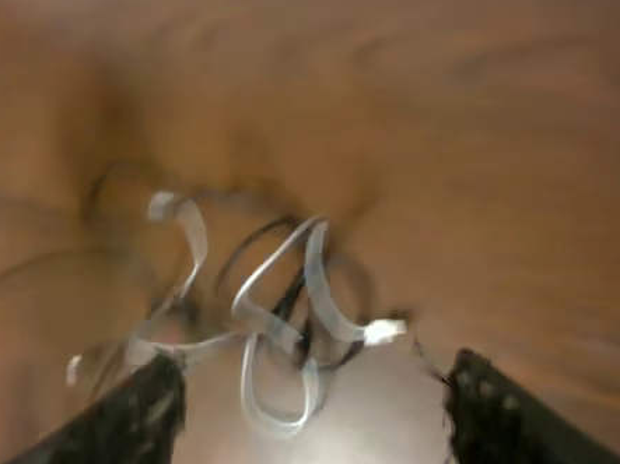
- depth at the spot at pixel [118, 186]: 55.6 cm
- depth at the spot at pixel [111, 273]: 53.6 cm
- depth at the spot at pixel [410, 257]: 39.8 cm
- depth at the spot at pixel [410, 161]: 41.3 cm
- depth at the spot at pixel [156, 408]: 8.1 cm
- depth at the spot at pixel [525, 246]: 36.3 cm
